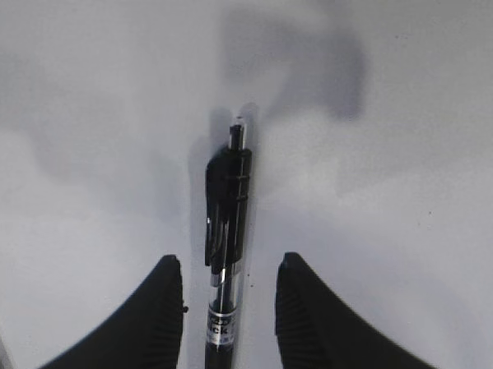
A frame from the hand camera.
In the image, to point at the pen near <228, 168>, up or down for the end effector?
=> up
